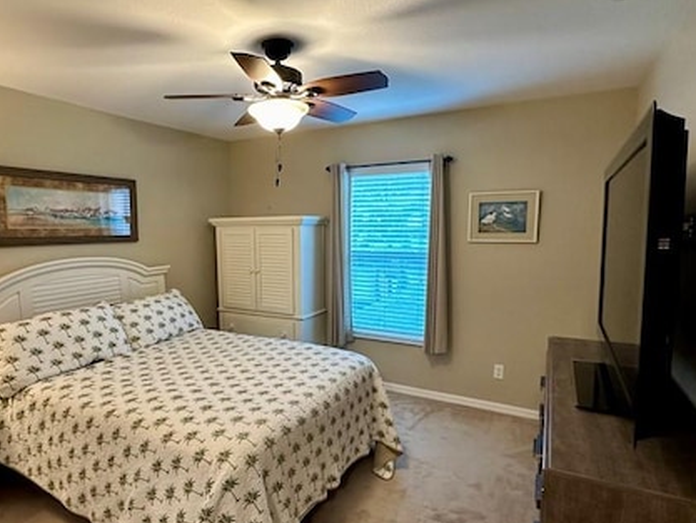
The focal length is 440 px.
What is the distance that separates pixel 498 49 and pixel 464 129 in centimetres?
124

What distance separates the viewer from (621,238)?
1752mm

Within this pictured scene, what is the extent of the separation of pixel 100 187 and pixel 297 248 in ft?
5.45

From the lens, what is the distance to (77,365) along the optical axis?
8.01 feet

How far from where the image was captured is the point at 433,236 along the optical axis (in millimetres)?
3717

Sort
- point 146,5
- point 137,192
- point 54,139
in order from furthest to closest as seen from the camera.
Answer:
point 137,192 → point 54,139 → point 146,5

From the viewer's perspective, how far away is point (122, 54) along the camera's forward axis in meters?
2.18

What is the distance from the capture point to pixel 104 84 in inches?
103

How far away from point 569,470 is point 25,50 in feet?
9.41

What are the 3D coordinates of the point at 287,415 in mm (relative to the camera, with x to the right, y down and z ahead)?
(-290, 709, 1956)

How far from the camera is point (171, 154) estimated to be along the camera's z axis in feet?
12.6

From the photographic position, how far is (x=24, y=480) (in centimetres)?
239

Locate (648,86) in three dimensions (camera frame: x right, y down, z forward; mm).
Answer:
(1738, -1028, 2913)

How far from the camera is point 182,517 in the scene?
5.25ft

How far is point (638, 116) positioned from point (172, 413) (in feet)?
11.1

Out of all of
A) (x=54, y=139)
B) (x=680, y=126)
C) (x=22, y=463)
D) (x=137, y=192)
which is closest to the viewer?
(x=680, y=126)

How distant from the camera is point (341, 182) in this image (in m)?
4.02

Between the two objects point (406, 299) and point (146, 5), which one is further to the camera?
point (406, 299)

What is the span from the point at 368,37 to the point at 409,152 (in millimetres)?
1715

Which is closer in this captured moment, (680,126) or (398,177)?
(680,126)

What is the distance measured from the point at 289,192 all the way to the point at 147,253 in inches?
58.8

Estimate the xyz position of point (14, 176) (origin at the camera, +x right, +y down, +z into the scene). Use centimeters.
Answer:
(-219, -56, 261)

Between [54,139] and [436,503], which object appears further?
[54,139]
